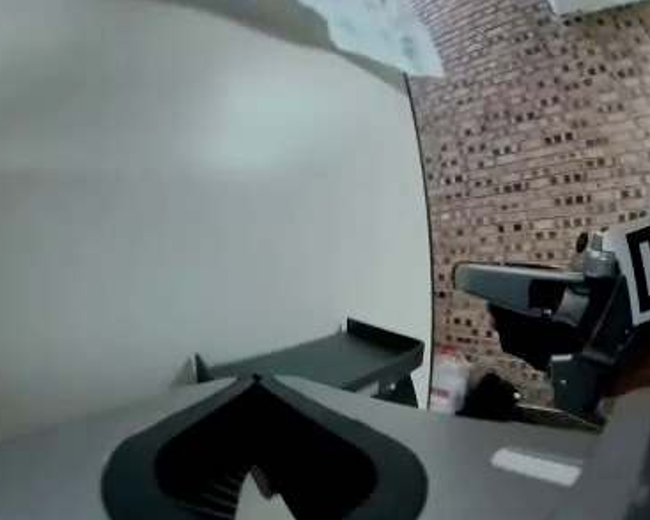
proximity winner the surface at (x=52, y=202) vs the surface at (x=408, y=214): the surface at (x=52, y=202)
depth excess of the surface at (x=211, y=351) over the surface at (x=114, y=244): 5.2 centimetres
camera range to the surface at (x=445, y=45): 203.1 centimetres
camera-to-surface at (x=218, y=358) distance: 22.1 centimetres
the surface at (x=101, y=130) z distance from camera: 15.5 centimetres
